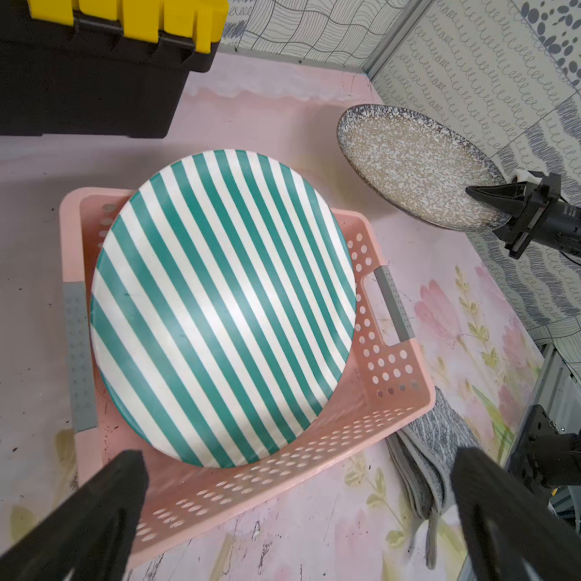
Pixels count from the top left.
Q: Measured only along the gripper's pointing direction, how far away from the fingertips is the pink basket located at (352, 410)? Use a full sentence.
A: The approach depth from the fingertips to the pink basket is about 202 mm.
Q: State the distance between the gripper fingertips and the green-and-white striped plate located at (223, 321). Use a full sentence.
A: Right now, the green-and-white striped plate is 191 mm from the gripper tips.
Q: How much left-right adjustment before the fingers are lined up with the pink basket? Use a full sentence.
A: Measured sideways from the fingers, the position of the pink basket is 59 mm right.
Q: Is the fluffy grey cloth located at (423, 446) still farther away than 300 mm along the line the tool tip is pointing?
A: nope
Q: For the next grasp on the fluffy grey cloth, shift left or shift right? Use a full sentence.
A: To bring the tool in line with the fluffy grey cloth, nudge it right.
